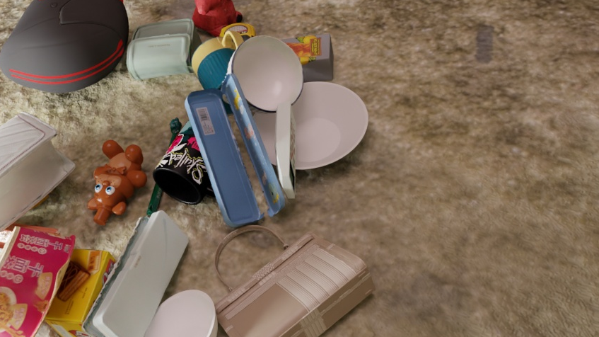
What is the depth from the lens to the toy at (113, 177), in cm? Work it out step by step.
Opposite edges: (116, 141), (99, 224)
Physical span across the line of sight ≈ 13.0 cm
Span in pixels = sqrt((116 - 99)^2 + (224 - 141)^2) = 85 px
Focal length ≈ 650 px
Depth = focal length * physical span / span in pixels = 650 * 13.0 / 85 = 99.4 cm
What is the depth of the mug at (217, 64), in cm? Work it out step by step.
Opposite edges: (233, 31), (204, 89)
Physical span across the line of sight ≈ 10.5 cm
Span in pixels = sqrt((233 - 204)^2 + (89 - 31)^2) = 65 px
Depth = focal length * physical span / span in pixels = 650 * 10.5 / 65 = 105.0 cm
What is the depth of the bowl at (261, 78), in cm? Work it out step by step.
Opposite edges: (266, 35), (267, 111)
Physical span across the line of sight ≈ 11.5 cm
Span in pixels = sqrt((267 - 266)^2 + (111 - 35)^2) = 76 px
Depth = focal length * physical span / span in pixels = 650 * 11.5 / 76 = 98.4 cm
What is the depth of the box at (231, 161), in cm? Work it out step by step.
Opposite edges: (207, 89), (258, 221)
Physical span across the line of sight ≈ 19.6 cm
Span in pixels = sqrt((258 - 207)^2 + (221 - 89)^2) = 142 px
Depth = focal length * physical span / span in pixels = 650 * 19.6 / 142 = 89.7 cm
